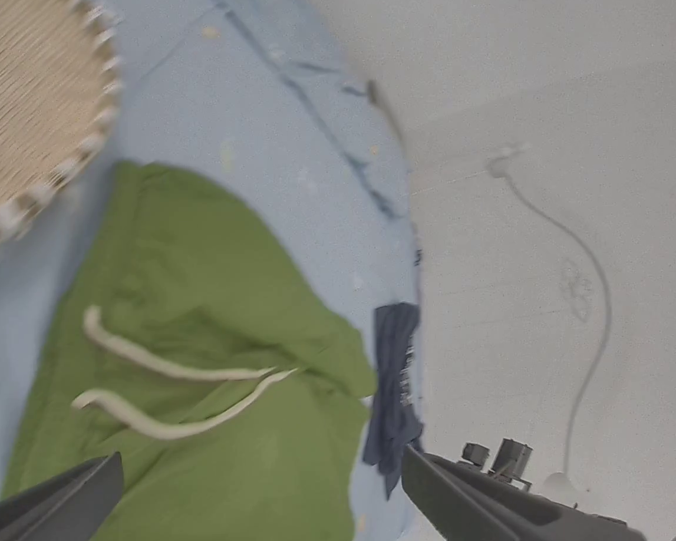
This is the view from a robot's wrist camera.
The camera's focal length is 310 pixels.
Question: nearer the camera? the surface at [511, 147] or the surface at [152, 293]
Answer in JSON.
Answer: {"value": "surface at [152, 293]"}

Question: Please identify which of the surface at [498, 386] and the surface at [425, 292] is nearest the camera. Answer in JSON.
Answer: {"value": "surface at [498, 386]"}

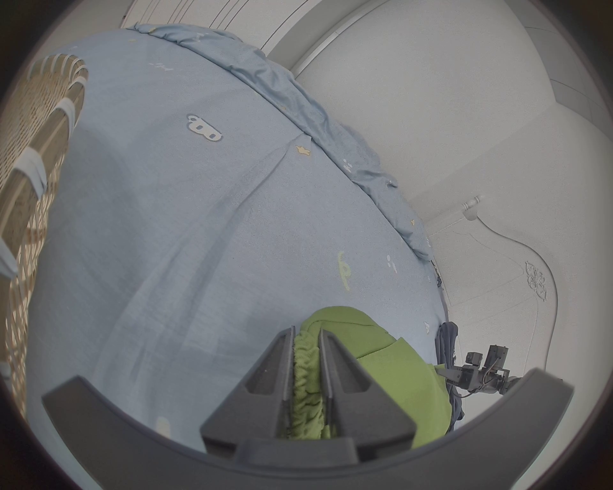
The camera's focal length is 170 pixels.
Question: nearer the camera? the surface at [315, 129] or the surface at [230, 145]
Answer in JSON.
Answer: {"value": "surface at [230, 145]"}

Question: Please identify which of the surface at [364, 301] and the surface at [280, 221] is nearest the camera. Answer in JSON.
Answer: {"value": "surface at [280, 221]"}

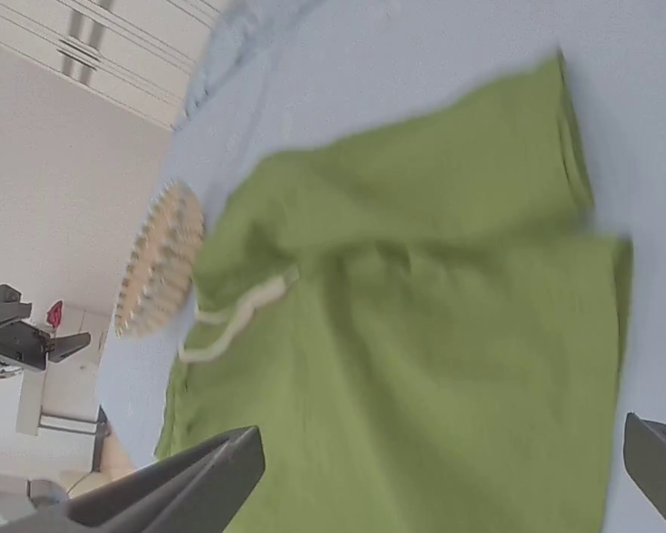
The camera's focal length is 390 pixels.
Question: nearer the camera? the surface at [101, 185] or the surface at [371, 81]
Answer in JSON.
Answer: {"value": "surface at [371, 81]"}

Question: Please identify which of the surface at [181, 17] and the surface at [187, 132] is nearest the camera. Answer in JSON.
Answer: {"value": "surface at [187, 132]"}

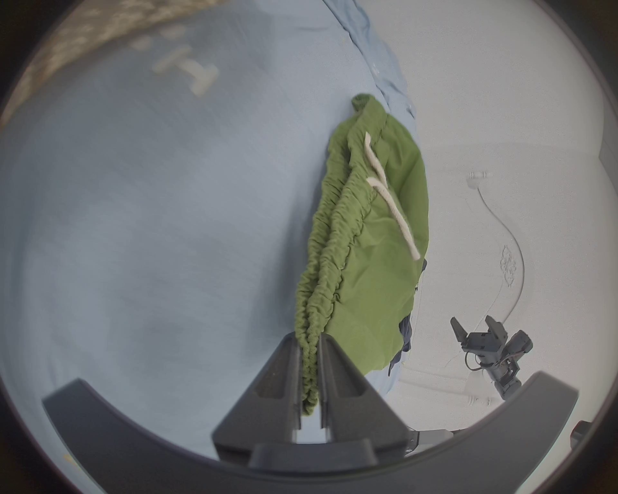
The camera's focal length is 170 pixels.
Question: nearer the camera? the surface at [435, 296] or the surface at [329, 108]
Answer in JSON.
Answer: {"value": "surface at [329, 108]"}

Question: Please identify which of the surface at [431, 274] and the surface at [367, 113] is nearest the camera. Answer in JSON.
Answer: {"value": "surface at [367, 113]"}

